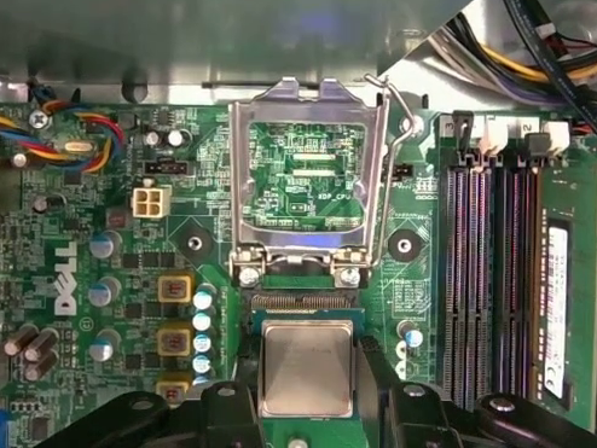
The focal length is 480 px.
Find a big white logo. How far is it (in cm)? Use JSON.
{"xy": [67, 281], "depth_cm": 17.2}
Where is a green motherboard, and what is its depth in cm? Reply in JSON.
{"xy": [104, 279], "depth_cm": 17.1}
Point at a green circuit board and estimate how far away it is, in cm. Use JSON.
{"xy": [21, 245], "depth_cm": 17.1}
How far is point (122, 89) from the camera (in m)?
0.181
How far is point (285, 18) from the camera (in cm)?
9.7
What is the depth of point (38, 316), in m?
0.171
